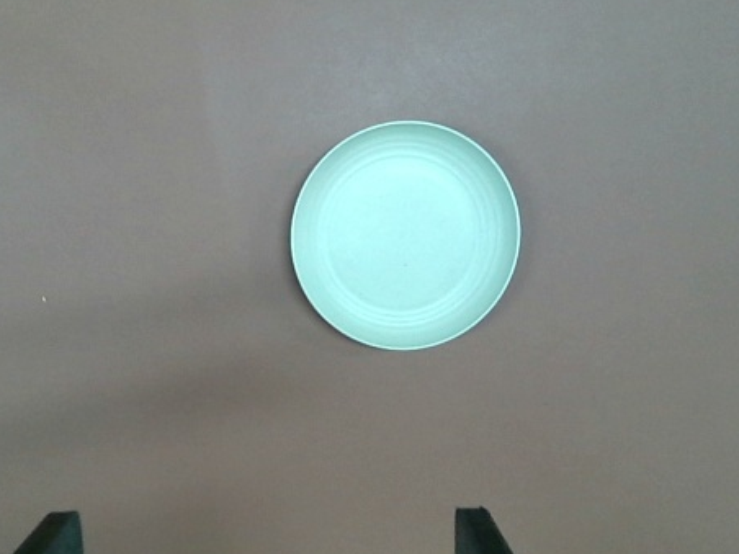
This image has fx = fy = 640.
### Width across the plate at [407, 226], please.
~22.3 centimeters

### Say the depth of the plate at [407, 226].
~63.4 centimeters

